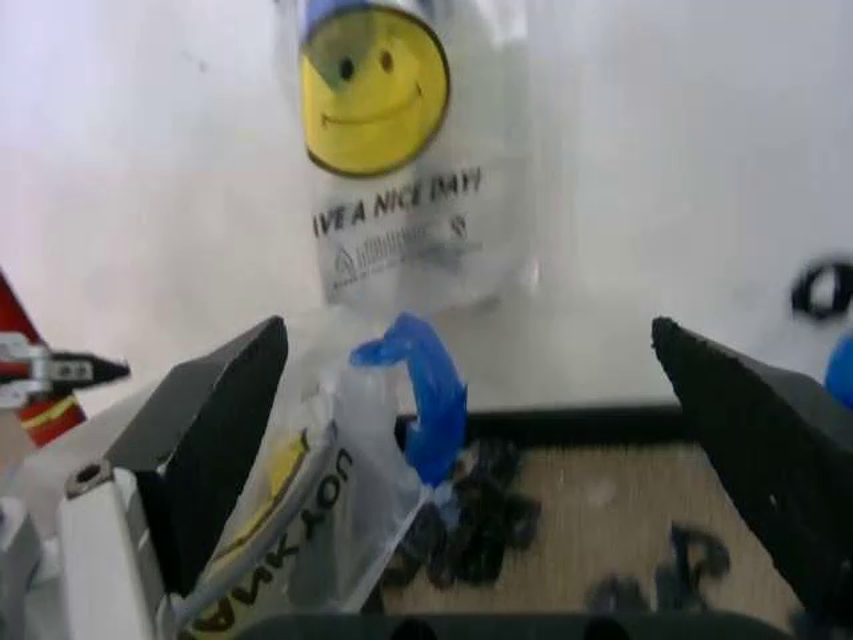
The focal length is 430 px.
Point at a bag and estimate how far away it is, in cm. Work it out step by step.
Position in the image: (409, 92)
Opposite edges: (309, 157), (527, 149)
Apparent size = sqrt((527 - 309)^2 + (157 - 149)^2) = 218 px
Physical size ≈ 21.5 cm
Depth = focal length * physical size / apparent size = 430 * 21.5 / 218 = 42.4 cm
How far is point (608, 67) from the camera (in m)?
0.405
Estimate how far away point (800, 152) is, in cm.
39.2
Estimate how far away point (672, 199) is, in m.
0.435
